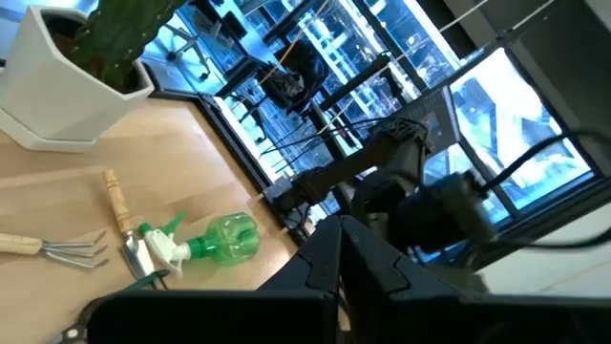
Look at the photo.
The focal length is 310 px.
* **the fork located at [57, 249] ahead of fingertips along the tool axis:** 192 millimeters.
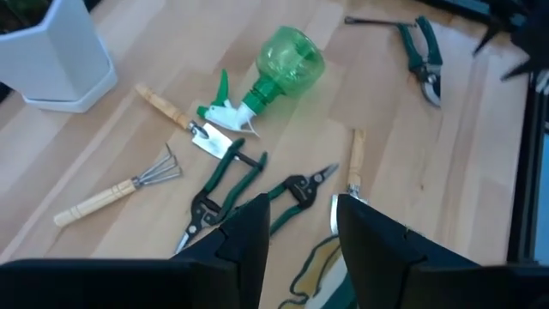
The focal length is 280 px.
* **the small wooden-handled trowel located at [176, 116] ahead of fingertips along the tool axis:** 279 millimeters.
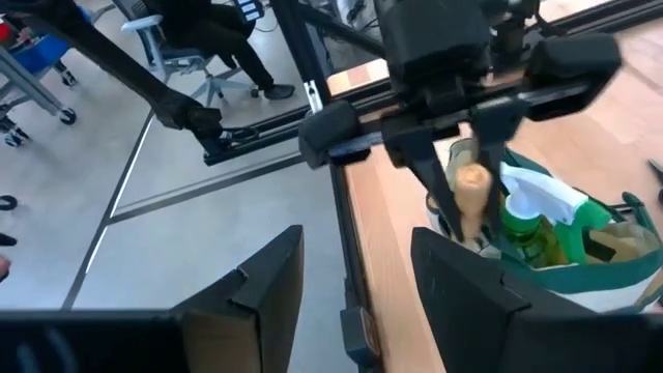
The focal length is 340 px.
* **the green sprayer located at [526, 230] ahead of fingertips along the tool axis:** 150 millimeters.
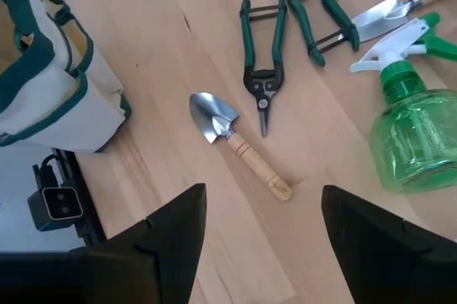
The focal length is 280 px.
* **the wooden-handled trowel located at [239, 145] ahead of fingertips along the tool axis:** 193 millimeters.
